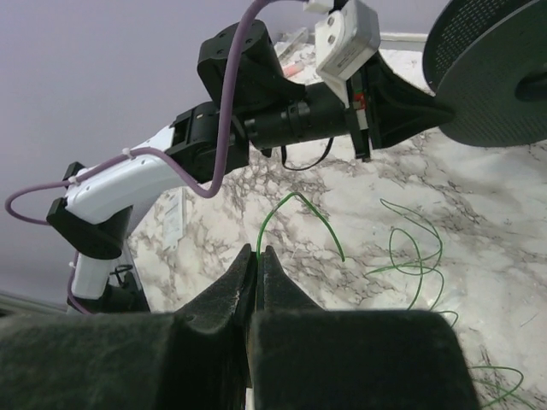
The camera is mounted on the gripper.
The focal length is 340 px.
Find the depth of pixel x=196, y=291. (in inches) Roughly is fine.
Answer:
25 inches.
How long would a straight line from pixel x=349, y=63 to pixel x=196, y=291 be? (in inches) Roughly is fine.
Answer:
21 inches.
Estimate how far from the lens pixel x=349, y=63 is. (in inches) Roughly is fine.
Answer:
10 inches.
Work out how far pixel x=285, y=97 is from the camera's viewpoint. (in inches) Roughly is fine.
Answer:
13 inches.
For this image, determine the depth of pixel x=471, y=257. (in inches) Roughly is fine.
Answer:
15 inches.
